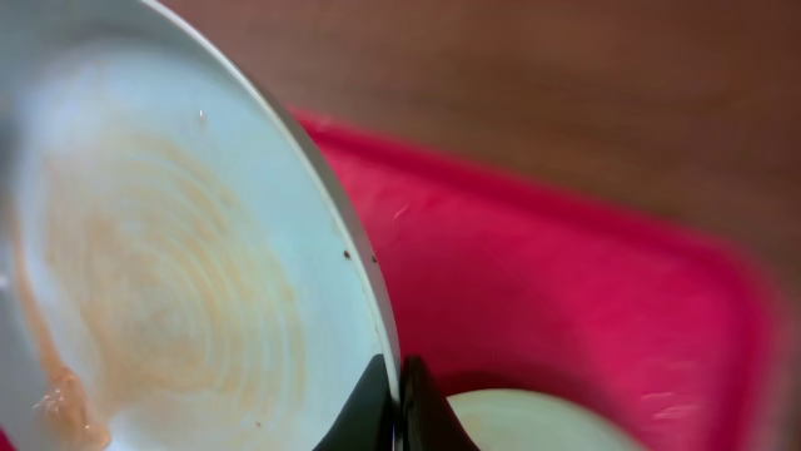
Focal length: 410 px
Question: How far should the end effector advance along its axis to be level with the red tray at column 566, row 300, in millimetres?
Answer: approximately 125 millimetres

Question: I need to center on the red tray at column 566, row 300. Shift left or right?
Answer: right

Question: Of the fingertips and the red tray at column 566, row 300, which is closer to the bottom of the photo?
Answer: the fingertips

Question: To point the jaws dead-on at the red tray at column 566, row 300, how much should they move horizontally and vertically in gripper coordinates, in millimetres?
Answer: 98 millimetres right, then 67 millimetres down

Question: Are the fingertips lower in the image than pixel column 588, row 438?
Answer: no

